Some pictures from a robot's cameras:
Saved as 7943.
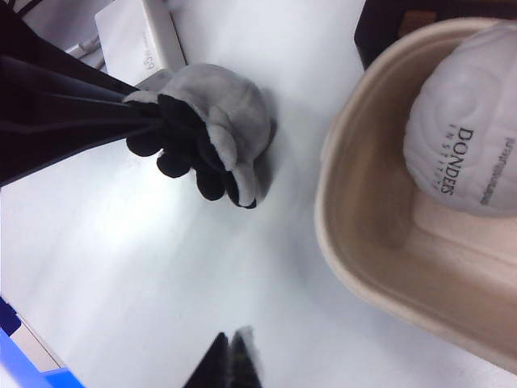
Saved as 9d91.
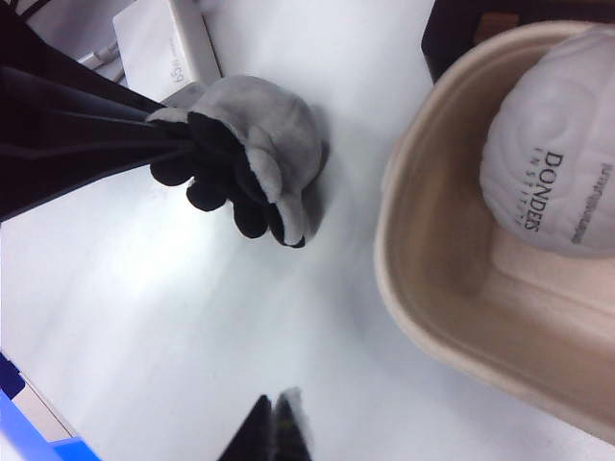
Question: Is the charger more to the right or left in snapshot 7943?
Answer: left

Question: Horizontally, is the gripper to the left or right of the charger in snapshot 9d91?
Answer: right

